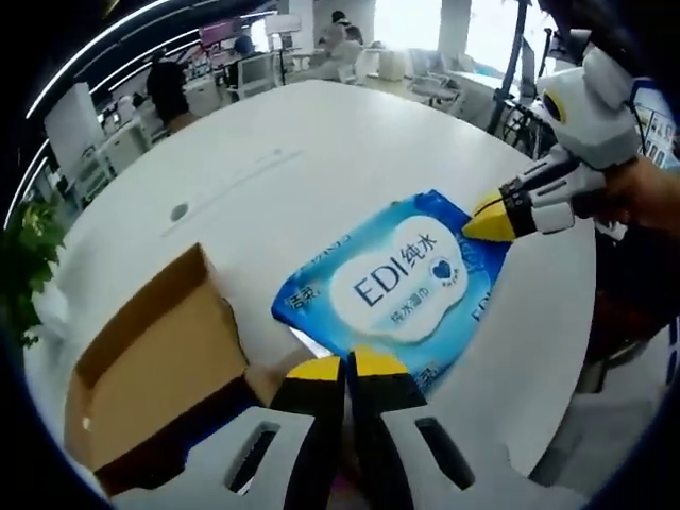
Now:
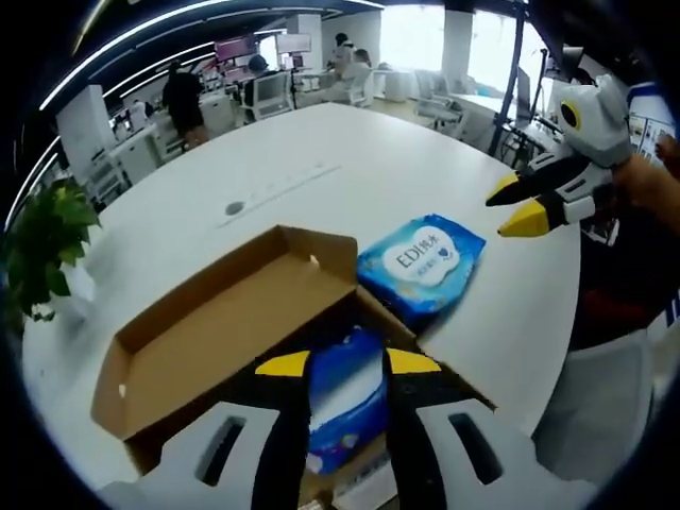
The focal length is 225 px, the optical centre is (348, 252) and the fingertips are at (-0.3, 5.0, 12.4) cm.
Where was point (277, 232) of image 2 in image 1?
[196, 252]
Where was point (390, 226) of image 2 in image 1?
[358, 217]
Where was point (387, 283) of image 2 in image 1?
[329, 335]
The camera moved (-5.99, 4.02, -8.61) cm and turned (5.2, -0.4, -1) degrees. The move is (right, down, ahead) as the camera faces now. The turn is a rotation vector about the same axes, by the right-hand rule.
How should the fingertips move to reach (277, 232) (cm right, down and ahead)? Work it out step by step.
Same point in image 1: (196, 252)
Lens distortion: too large to triangulate
Estimated depth ≈ 28.4 cm
Right of the camera ≈ -9.3 cm
Down from the camera ≈ -2.7 cm
From the fingertips = (right, down, depth) - fingertips = (-9.3, -2.7, 28.4) - (-0.3, 5.0, 12.4) = (-9.0, -7.7, 16.0) cm
Is that point where the fingertips would close? no
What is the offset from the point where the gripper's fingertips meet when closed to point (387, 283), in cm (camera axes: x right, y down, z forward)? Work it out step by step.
Same point in image 1: (329, 335)
Lens distortion: small
Without the rotation = (329, 335) rotated by (-5.2, 0.4, 1) degrees = (328, 359)
Shift in y = 359 - 283 = 76 px
Pixels from centre = 359 - 252 = 107 px
Depth = (focal length · move down - pixels from centre · move ahead) / shift = (225 · 4.02 - 107 · (-8.61)) / 76 = (904.5 - (-921.27)) / 76 = 1825.77 / 76 = 24.0 cm
Right of the camera = (x - centre x) · depth / focal length = (387 - 348) · 24.0 / 225 = 4.2 cm
Down from the camera = (y - centre y) · depth / focal length = (283 - 252) · 24.0 / 225 = 3.3 cm
From the fingertips = (right, down, depth) - fingertips = (4.2, 3.3, 24.0) - (-0.3, 5.0, 12.4) = (4.5, -1.7, 11.6) cm
Is that point where the fingertips would close? no
